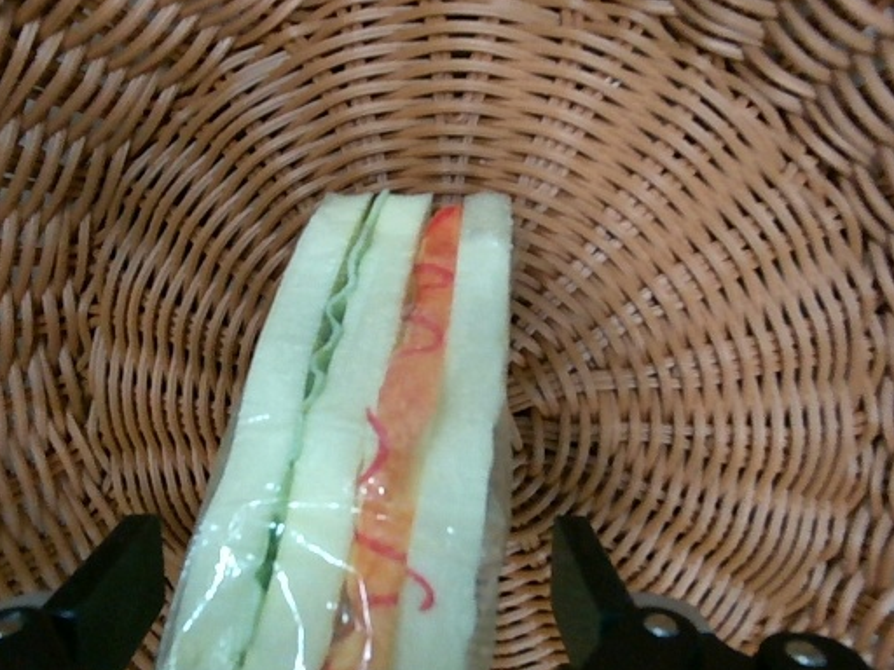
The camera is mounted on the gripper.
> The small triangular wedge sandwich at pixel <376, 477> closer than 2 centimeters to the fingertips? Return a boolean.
False
